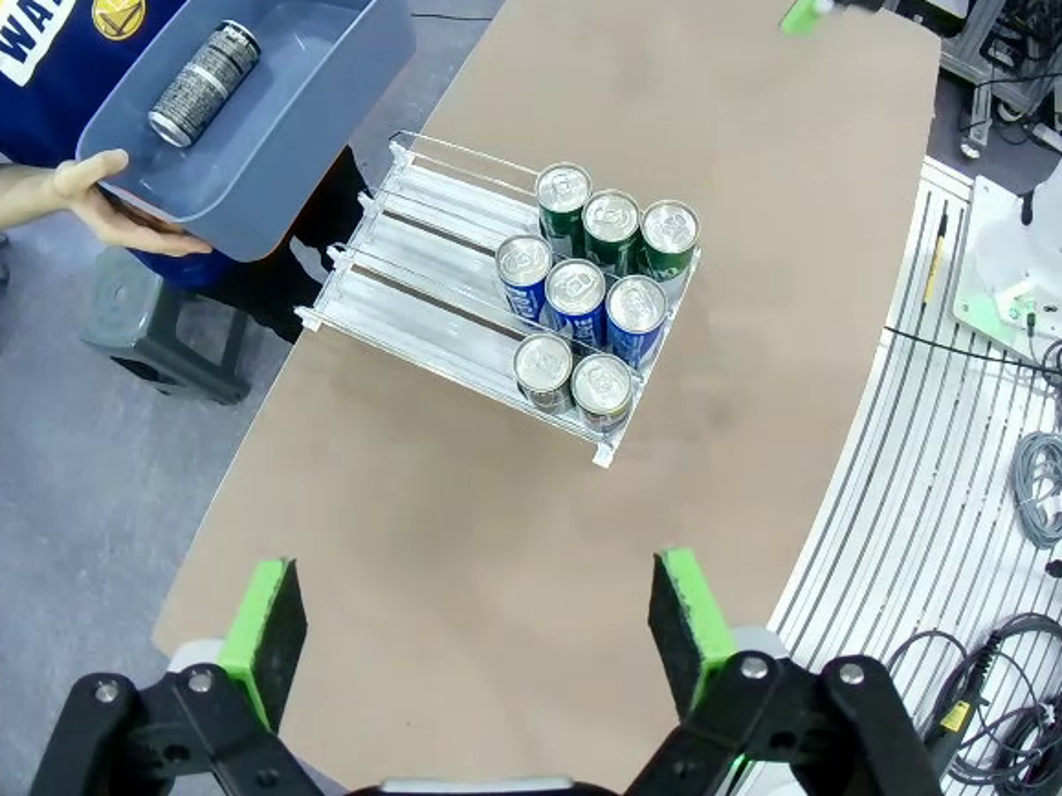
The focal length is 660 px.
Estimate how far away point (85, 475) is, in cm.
175.5
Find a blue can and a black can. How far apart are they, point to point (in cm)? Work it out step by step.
Blue can: at (575, 290), depth ≈ 55.2 cm
Black can: at (224, 61), depth ≈ 54.7 cm
Offset in the image plane ≈ 38.9 cm
Depth offset = 55.2 − 54.7 = 0.5 cm
Straight-line distance = √(offset in the image plane² + depth offset²) = √(38.9² + 0.5²) = 38.9 cm
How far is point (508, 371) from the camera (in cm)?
68.6
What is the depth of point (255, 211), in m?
0.517
